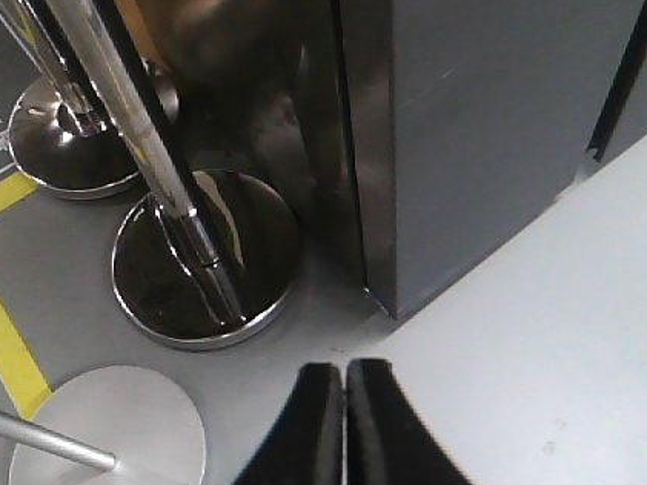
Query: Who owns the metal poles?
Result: Can't tell from the photo.
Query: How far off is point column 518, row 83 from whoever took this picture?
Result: 78.2 centimeters.
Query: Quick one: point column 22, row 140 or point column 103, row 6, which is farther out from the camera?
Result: Point column 22, row 140.
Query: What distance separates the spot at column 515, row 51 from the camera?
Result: 72.3 centimeters.
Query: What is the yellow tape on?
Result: The yellow tape is on the grey floor.
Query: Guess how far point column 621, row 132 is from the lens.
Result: 117.4 centimeters.
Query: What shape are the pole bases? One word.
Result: Round
